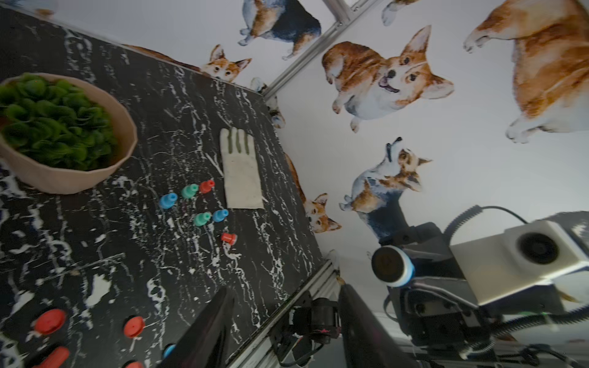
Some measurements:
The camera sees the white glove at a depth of 61.5 centimeters.
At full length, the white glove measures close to 24.4 centimeters.
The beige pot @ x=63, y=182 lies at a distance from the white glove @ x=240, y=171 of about 37.8 centimeters.
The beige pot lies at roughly 27.1 centimeters from the camera.
